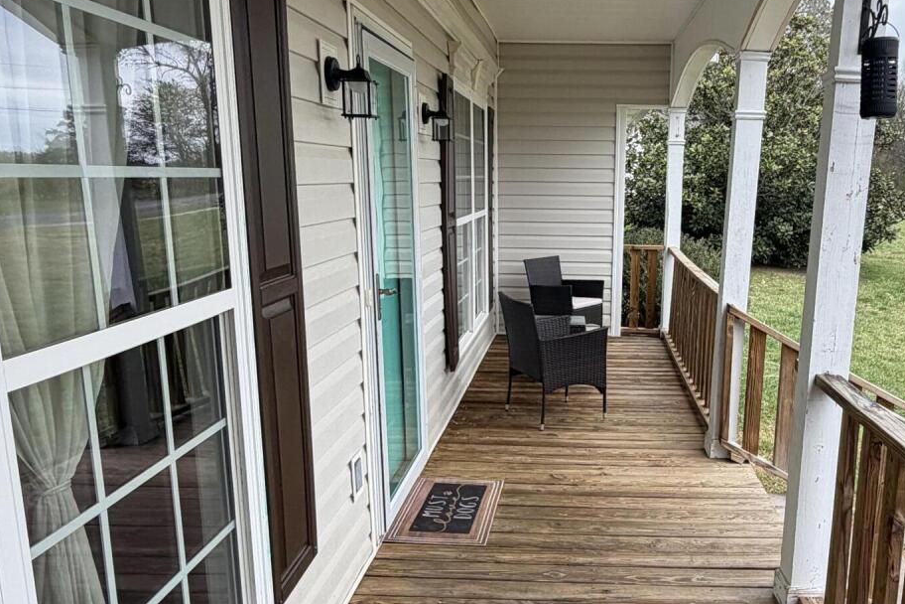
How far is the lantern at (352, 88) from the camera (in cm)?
257.3
